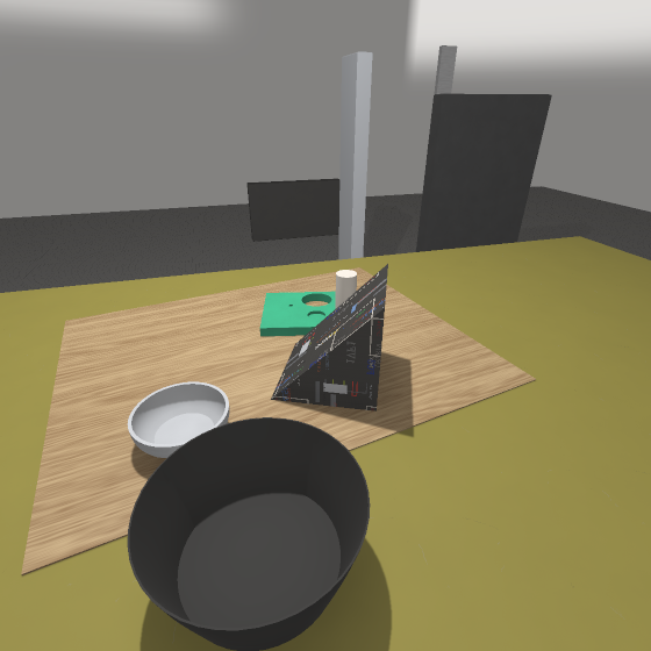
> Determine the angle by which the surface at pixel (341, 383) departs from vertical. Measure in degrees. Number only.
0
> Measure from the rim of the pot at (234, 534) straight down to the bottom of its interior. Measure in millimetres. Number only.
65
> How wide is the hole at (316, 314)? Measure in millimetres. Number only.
28
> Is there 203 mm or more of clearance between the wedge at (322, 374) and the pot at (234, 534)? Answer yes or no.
No.
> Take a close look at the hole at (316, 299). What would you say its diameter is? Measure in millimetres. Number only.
51
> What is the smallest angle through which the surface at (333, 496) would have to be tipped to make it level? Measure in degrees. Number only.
74
